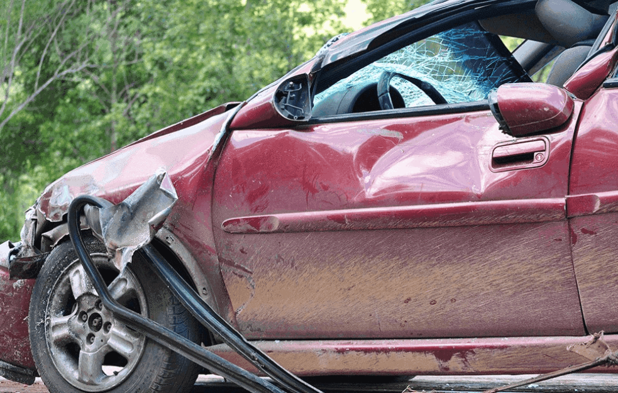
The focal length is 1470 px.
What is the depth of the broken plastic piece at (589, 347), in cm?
476.2
